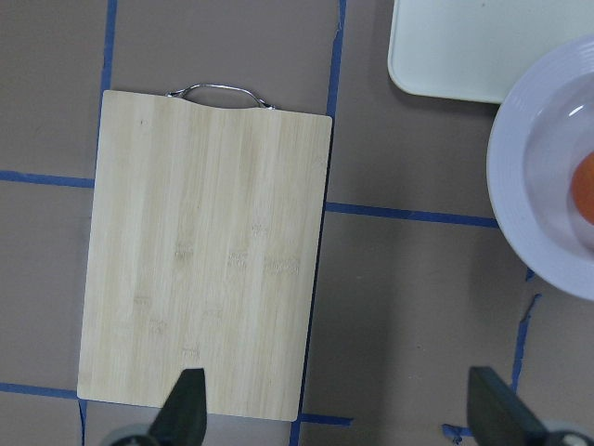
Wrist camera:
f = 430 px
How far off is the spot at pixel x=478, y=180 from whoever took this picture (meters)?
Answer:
Approx. 0.470m.
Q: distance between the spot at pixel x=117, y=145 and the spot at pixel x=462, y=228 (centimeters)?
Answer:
Approx. 38.2cm.
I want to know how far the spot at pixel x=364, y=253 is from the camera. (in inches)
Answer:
Approx. 18.7in.
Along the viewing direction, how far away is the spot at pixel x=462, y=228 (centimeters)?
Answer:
Approx. 47.3cm.
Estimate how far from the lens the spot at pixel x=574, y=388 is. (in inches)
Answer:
Approx. 19.1in.
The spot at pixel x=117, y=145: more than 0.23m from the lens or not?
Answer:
Yep.
